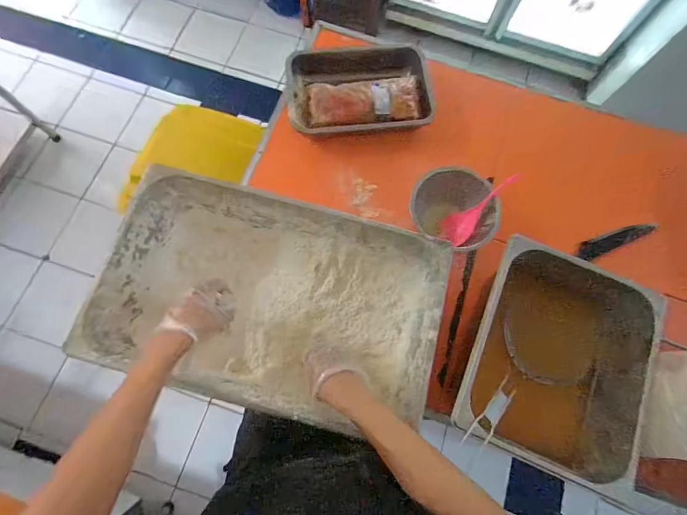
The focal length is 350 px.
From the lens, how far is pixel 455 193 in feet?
2.343

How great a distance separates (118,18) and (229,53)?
72.0cm

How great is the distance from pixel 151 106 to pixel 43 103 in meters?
0.525

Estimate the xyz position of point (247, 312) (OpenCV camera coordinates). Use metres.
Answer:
(-0.181, 0.104, 0.665)

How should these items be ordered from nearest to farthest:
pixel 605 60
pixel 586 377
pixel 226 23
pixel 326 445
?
pixel 326 445, pixel 586 377, pixel 605 60, pixel 226 23

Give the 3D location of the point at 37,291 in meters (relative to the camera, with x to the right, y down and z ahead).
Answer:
(-1.339, 0.150, 1.543)

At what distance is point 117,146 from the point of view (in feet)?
5.677

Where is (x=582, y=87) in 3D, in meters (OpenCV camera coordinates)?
(1.203, -0.853, 1.772)

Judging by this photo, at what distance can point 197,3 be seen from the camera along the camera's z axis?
6.396 ft

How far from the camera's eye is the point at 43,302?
1.555 metres

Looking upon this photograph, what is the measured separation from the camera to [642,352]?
52.8cm

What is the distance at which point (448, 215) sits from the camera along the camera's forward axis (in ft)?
2.376

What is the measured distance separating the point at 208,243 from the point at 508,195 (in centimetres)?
71.8

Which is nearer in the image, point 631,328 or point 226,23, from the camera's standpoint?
point 631,328

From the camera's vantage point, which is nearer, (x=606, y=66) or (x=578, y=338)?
(x=578, y=338)

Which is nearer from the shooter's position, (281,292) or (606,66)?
(281,292)

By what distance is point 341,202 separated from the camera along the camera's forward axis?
78.1 centimetres

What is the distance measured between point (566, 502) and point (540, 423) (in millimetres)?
1036

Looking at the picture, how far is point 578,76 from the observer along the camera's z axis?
5.863ft

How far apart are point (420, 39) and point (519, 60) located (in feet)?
1.823

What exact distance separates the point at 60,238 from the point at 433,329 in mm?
1759

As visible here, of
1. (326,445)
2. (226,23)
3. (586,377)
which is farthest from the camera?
(226,23)

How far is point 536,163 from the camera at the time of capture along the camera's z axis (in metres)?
0.799
